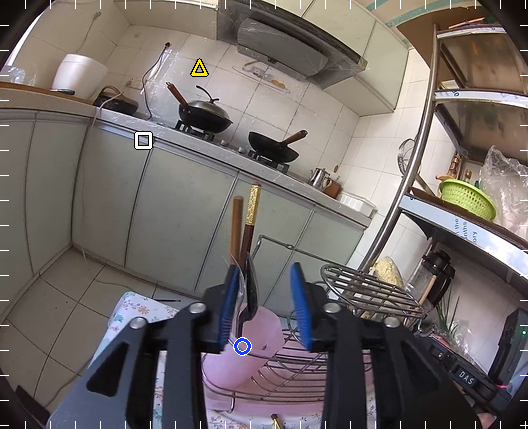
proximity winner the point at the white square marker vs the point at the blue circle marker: The point at the blue circle marker.
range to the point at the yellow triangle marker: 1065 millimetres.
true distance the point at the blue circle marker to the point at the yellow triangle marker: 1525 millimetres.
